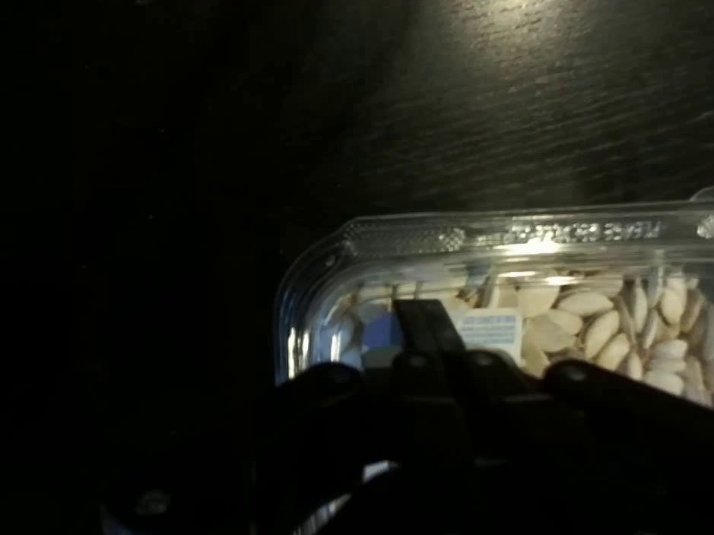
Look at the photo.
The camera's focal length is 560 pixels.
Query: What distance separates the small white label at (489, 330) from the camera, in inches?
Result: The camera is 7.1 inches from the small white label at (489, 330).
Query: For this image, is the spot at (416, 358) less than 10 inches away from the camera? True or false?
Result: True.
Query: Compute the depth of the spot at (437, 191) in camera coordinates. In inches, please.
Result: Depth: 9.2 inches.
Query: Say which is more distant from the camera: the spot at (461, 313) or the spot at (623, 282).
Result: That's the spot at (623, 282).
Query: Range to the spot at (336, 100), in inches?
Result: The depth is 8.6 inches.
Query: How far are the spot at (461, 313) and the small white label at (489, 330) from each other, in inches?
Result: I'd say 0.4 inches.
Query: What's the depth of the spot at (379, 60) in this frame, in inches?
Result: 8.5 inches from the camera.
